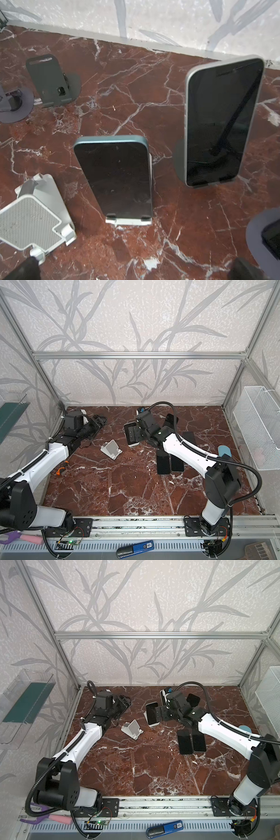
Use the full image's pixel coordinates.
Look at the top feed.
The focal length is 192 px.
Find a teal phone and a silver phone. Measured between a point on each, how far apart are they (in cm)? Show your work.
Teal phone: at (117, 179), depth ~ 20.6 cm
Silver phone: at (221, 120), depth ~ 20.1 cm
Offset across the image ~ 12.4 cm
Depth offset = 20.6 - 20.1 = 0.5 cm
Distance = sqrt(offset across the image**2 + depth offset**2) = sqrt(12.4**2 + 0.5**2) = 12.4 cm
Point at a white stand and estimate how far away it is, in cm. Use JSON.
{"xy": [128, 220], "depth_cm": 28.2}
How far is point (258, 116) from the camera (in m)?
0.325
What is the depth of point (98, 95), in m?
0.389
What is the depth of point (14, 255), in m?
0.295
